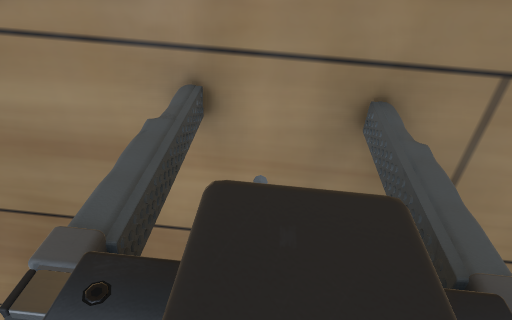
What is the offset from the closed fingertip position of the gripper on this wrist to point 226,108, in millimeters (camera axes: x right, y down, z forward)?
(-29, -1, 4)

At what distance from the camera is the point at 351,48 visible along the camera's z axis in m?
0.15

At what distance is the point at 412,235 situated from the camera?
4.4cm

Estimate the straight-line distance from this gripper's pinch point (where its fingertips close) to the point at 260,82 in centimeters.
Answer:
1.8

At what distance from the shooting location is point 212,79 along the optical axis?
0.16 m

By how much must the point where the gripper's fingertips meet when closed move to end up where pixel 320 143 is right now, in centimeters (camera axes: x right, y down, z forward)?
(2.0, 1.7, 1.1)

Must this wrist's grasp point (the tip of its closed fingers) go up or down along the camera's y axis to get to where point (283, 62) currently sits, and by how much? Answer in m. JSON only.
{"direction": "up", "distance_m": 0.020}

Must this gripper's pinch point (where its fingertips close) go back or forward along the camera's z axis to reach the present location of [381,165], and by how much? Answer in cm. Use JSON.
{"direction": "back", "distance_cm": 3.2}

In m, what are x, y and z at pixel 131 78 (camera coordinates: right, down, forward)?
(-0.061, -0.040, 0.165)

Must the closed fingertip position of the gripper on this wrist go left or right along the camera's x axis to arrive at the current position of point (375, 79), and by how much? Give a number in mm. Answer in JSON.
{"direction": "right", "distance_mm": 41}

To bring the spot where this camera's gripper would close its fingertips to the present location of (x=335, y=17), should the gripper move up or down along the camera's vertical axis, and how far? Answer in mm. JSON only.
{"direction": "up", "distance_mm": 35}

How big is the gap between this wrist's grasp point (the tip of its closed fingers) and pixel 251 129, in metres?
0.02

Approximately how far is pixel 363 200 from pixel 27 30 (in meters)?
0.17

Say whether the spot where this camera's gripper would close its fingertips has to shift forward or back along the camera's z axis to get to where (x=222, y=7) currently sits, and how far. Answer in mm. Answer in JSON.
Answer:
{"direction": "back", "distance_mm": 23}

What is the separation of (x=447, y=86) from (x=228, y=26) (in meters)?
0.10

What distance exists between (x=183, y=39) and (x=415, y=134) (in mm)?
123

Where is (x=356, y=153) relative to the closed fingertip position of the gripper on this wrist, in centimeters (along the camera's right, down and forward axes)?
(4.0, 2.2, 1.3)

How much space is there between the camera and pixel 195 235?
4.2 centimetres

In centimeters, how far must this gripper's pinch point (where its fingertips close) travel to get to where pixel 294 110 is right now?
0.5

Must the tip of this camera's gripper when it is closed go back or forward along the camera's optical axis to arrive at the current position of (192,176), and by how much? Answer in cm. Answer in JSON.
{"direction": "forward", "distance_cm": 3.0}
